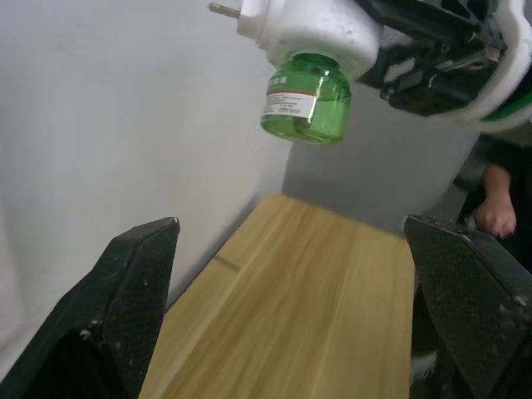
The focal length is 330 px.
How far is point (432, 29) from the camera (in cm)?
13.0
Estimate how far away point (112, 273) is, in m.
0.067
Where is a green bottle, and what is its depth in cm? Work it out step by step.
Location: (309, 95)
Edge pixels: (299, 141), (317, 54)
Apparent size = √((317 - 299)² + (141 - 54)²) = 89 px
True size ≈ 3.7 cm
Distance = focal length × true size / apparent size = 330 × 3.7 / 89 = 13.7 cm
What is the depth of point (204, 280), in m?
0.429
